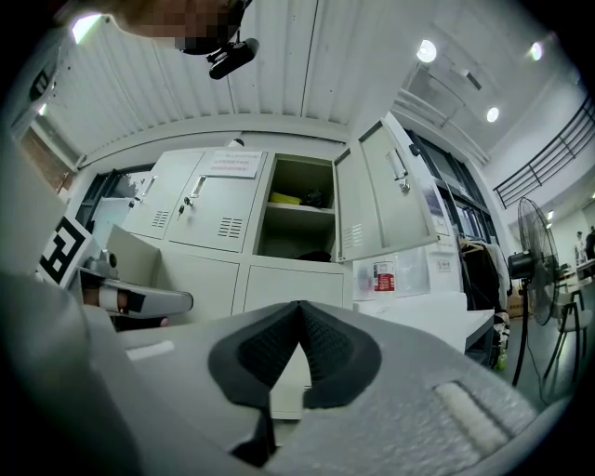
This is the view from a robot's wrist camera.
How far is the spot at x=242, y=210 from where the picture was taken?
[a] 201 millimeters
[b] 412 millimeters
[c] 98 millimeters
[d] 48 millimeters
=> [b] 412 millimeters
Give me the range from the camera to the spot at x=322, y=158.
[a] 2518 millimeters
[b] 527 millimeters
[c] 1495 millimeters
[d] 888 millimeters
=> [b] 527 millimeters
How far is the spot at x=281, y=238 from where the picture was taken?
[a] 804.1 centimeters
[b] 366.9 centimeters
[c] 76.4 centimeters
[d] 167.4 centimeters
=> [c] 76.4 centimeters
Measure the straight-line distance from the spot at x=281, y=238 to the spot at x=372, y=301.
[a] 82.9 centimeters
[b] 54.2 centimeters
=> [b] 54.2 centimeters
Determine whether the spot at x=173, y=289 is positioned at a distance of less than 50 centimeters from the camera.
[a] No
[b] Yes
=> [b] Yes
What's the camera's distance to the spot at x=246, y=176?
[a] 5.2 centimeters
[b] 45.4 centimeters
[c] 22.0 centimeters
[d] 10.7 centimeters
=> [b] 45.4 centimeters
